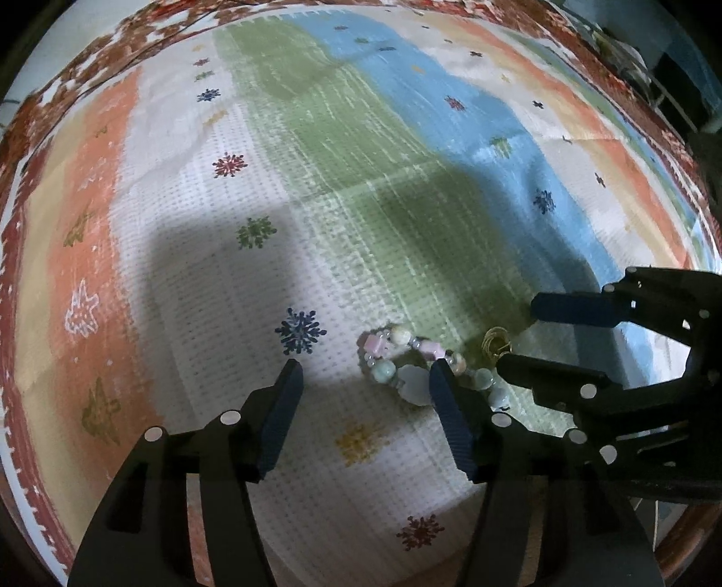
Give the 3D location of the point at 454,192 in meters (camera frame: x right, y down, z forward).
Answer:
(0.057, -0.068, 0.161)

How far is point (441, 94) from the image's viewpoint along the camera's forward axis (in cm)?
19.6

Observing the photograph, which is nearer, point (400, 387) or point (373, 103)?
point (400, 387)

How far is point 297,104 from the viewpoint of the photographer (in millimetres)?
173

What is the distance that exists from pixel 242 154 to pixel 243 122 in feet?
0.127

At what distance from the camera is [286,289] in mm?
130

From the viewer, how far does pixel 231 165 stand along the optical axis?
0.149 meters

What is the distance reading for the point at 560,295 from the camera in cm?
12.6

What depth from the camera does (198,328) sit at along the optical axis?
11.9 centimetres

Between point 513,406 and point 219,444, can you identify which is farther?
point 513,406

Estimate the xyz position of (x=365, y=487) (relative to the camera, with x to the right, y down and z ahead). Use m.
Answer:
(0.000, 0.087, 0.107)

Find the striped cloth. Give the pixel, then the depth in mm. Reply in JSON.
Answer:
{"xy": [370, 190], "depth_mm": 154}

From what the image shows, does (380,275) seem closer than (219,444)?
No

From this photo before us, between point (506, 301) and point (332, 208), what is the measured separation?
11.1 cm

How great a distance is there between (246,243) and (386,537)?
16.6 cm

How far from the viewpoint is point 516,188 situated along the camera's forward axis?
170 mm

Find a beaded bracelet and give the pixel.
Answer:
(401, 361)

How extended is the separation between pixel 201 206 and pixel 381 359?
134 mm

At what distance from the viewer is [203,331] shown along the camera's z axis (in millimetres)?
119
